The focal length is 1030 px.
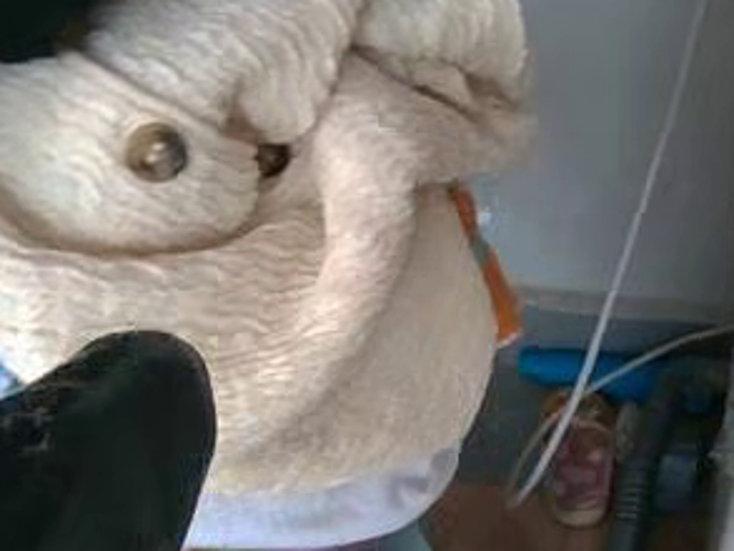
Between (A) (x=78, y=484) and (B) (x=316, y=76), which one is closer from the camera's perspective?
(A) (x=78, y=484)

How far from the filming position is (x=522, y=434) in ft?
3.103

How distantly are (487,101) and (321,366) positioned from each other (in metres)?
0.111

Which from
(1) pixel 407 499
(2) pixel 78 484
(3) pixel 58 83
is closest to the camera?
(2) pixel 78 484

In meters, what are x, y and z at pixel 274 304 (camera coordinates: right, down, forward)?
(-0.020, 0.007, 0.231)

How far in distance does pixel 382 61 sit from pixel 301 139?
3.8 cm

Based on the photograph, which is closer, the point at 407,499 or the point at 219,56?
the point at 219,56

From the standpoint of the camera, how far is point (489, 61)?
29.3 centimetres

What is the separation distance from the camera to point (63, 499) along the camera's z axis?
0.070 m

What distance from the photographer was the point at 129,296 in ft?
0.699

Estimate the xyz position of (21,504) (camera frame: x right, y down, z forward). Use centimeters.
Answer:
(-2.2, 1.5, 6.8)

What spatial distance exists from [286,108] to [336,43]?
2.3 cm

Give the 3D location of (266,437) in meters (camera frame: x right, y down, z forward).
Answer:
(-0.022, 0.037, 0.234)

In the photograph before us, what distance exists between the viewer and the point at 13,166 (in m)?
0.220

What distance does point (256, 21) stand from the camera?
0.795 ft

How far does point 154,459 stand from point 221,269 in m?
0.137

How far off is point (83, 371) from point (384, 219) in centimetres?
16.6

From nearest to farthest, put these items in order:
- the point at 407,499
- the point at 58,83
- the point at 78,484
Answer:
the point at 78,484
the point at 58,83
the point at 407,499

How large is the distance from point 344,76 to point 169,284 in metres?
0.074

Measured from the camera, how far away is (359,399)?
264mm

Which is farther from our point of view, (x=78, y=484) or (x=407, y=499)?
(x=407, y=499)

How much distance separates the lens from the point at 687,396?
2.946 feet

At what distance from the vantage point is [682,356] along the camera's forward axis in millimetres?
918
